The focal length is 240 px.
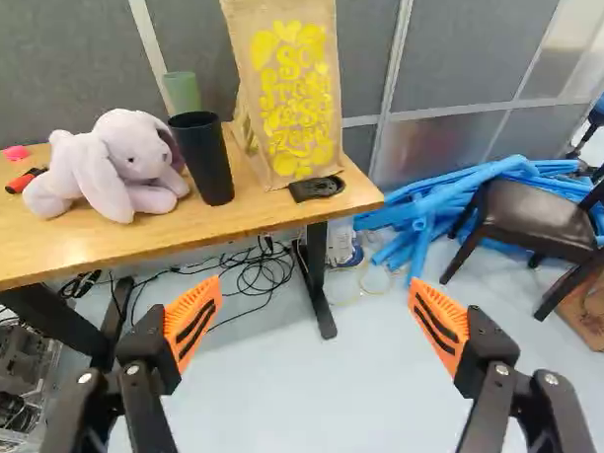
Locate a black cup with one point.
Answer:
[204,157]

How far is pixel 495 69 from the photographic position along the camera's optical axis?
123.1 centimetres

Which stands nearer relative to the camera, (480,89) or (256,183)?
(256,183)

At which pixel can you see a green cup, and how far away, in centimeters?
[183,93], 70.5 centimeters

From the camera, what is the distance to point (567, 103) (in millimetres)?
1508

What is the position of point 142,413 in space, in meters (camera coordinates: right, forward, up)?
(-0.061, 0.089, -0.072)

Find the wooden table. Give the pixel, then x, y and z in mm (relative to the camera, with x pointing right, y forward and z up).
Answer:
[78, 256], at (-398, 432, -53)

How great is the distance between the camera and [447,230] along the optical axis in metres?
1.443

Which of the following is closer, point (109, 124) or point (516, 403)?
point (516, 403)

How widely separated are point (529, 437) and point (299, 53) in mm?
564

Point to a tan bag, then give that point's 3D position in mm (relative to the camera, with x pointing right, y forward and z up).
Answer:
(292, 101), at (-18, 486, 253)

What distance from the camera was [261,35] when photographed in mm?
419

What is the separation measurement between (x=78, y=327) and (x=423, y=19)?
1809 millimetres

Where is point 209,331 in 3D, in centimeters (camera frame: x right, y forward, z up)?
(-40.1, 103.2, -45.8)

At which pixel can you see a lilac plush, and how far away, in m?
[116, 168], 0.438 m

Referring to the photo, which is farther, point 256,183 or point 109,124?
point 256,183

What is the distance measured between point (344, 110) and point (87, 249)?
3.396 feet

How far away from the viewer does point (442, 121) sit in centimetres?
133.5

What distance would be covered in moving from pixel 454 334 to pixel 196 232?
458mm

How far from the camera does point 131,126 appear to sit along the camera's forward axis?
0.439 m

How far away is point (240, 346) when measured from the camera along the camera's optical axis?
0.985m

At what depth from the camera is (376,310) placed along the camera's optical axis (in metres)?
1.102
